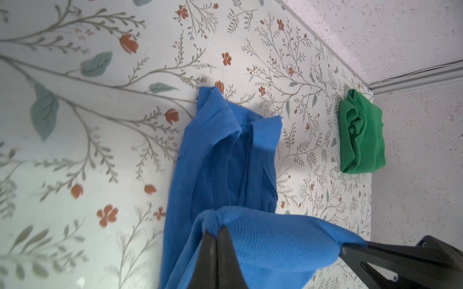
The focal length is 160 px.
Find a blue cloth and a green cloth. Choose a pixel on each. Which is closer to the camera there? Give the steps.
Blue cloth: pixel (224, 182), depth ≈ 18.9 cm
Green cloth: pixel (360, 123), depth ≈ 37.3 cm
Compare the depths: 18.9 < 37.3
Answer: blue cloth
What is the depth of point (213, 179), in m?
0.187
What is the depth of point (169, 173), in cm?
17.1
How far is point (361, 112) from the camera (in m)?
0.377
